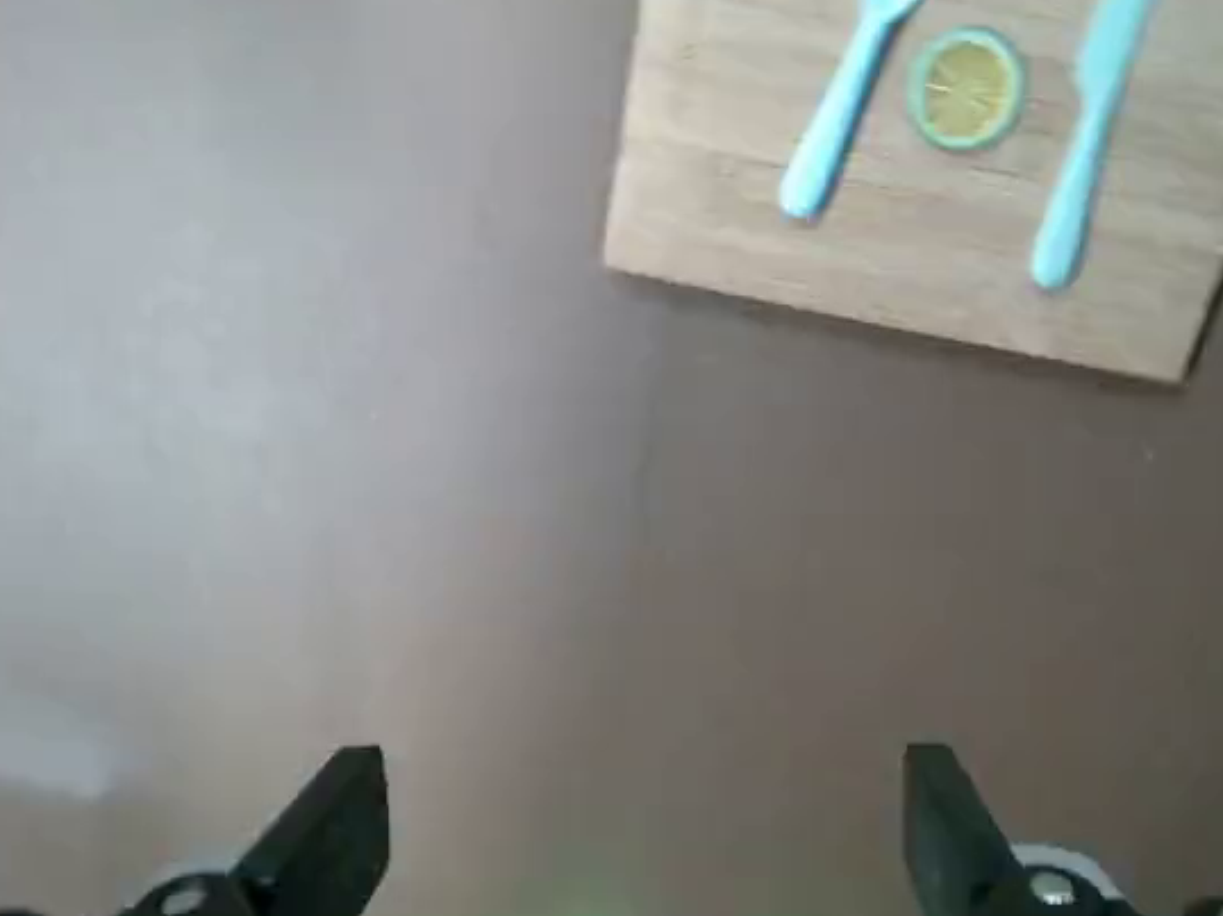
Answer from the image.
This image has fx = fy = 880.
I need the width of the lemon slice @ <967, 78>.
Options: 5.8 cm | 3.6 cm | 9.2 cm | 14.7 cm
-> 5.8 cm
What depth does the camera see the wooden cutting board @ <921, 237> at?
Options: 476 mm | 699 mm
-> 476 mm
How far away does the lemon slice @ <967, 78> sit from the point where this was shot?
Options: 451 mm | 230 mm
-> 451 mm
